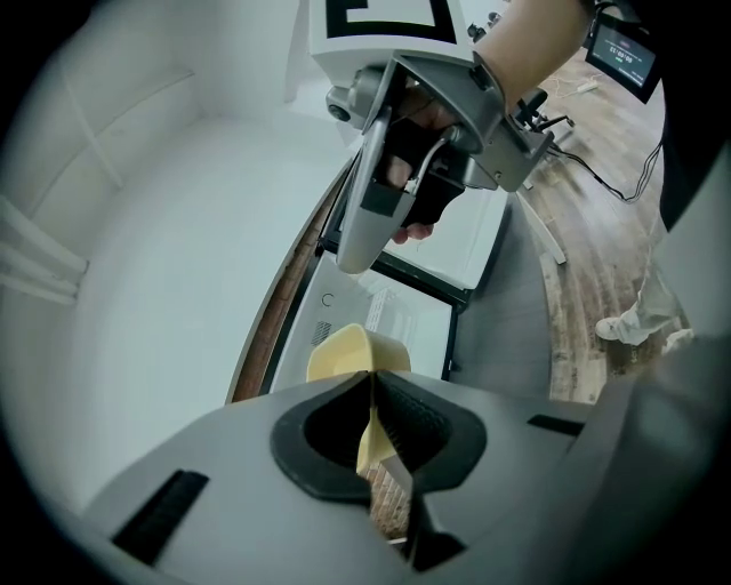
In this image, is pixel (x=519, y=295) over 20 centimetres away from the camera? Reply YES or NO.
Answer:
YES
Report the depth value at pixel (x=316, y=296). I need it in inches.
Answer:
Estimated at 23.4 inches.
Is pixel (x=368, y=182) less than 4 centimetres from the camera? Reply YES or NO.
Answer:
NO
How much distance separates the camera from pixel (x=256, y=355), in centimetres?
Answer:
Somewhere near 74.7 centimetres.
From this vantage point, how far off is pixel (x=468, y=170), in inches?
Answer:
About 3.7 inches from the camera.
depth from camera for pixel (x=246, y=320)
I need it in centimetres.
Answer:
67.6 centimetres.
